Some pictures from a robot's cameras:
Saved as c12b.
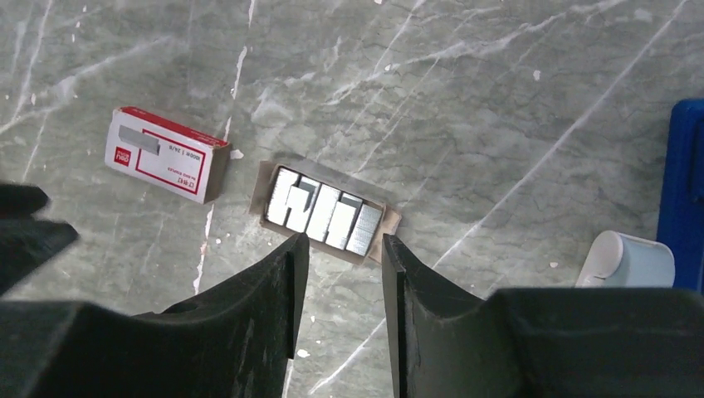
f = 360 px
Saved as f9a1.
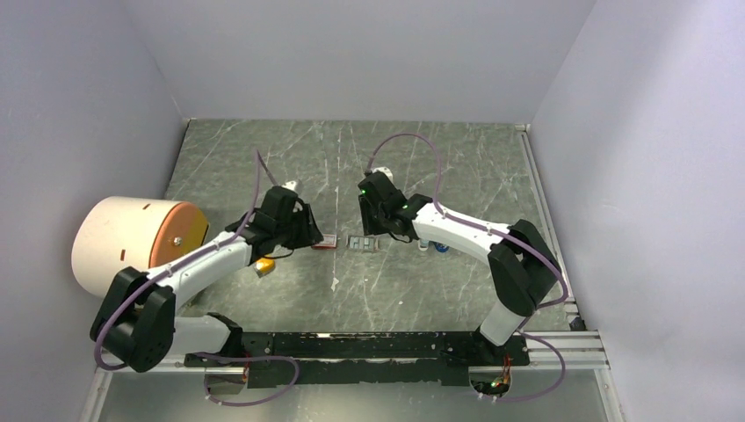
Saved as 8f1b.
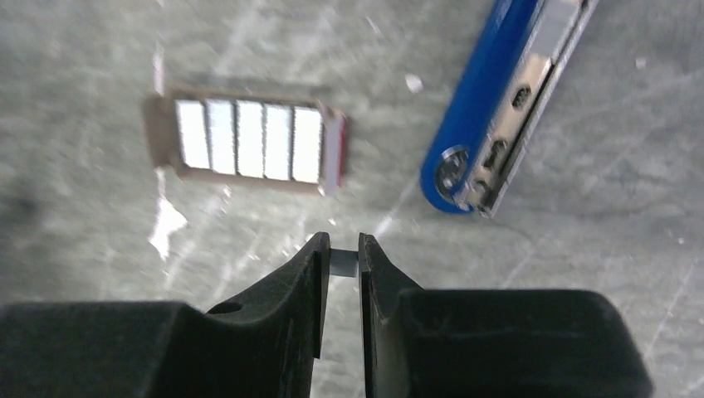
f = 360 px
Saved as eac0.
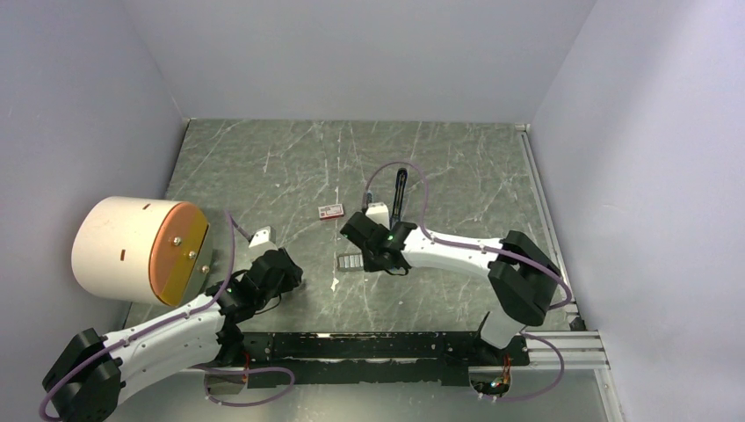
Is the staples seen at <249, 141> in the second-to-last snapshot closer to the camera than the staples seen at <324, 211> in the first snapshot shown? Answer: yes
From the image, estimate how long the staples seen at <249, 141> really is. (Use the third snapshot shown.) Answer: 9.6 centimeters
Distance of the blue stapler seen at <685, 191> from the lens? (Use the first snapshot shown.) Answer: 18.4 centimeters
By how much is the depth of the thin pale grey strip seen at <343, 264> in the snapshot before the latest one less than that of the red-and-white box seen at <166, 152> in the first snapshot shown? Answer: 5.7 centimeters
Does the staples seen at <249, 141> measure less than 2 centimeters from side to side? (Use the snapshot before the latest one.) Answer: no
